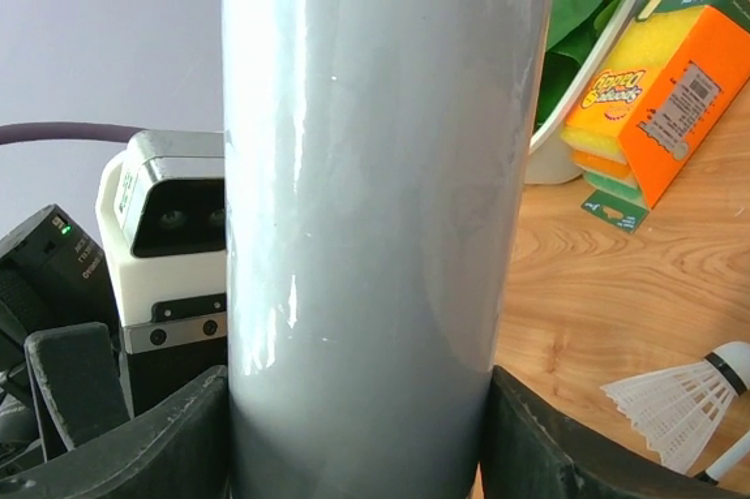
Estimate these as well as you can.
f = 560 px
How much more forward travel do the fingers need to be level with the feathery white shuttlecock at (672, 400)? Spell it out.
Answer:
seven centimetres
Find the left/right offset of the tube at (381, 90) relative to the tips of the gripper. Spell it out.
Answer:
right by one centimetre
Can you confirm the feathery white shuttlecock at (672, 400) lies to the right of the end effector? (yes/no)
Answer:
yes
